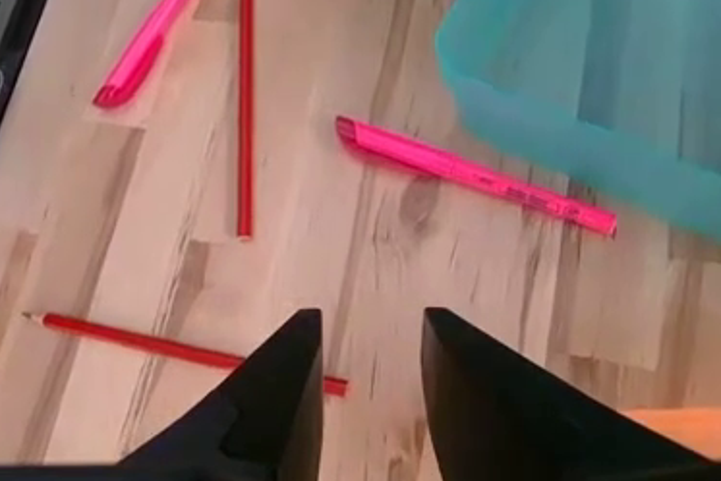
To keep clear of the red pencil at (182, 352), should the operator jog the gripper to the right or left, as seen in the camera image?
right
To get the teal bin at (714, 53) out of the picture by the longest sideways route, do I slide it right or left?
left
